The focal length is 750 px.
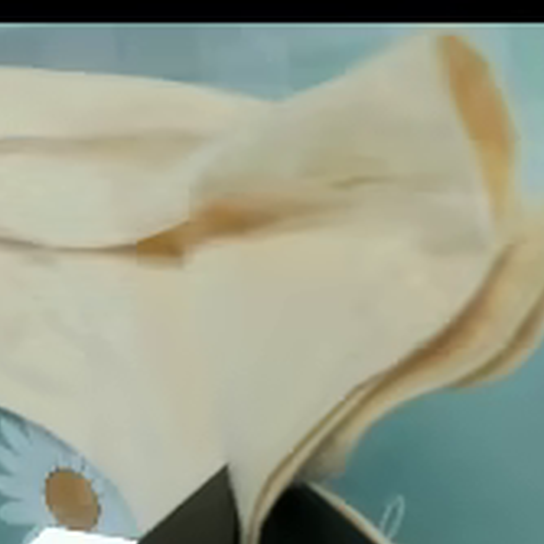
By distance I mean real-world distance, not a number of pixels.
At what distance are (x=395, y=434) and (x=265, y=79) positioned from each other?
0.149 metres

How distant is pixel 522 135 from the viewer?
10.13 inches

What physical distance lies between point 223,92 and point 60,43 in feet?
0.268

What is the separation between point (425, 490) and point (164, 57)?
8.06 inches

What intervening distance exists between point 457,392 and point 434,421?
0.016 meters

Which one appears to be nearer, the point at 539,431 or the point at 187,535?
the point at 187,535

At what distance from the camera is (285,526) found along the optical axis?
0.151 metres

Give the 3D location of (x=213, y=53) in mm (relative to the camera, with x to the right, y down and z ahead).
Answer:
(-23, -84, 297)

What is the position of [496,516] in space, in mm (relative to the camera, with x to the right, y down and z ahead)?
(89, 96, 291)

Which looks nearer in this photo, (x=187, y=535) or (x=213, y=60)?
(x=187, y=535)

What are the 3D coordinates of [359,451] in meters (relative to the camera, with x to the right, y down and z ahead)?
(0.037, 0.076, 0.311)

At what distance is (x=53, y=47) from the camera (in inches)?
12.96

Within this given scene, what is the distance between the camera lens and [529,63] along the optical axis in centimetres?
25.1

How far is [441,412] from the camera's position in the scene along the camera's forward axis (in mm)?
291

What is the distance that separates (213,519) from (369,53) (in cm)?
18.3

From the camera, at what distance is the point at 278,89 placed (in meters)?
0.289

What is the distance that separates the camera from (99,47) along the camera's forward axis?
0.319 metres

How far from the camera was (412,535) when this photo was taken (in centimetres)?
30.8

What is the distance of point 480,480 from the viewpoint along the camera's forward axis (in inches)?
11.44

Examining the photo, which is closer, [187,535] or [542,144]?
[187,535]

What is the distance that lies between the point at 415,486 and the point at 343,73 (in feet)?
0.541
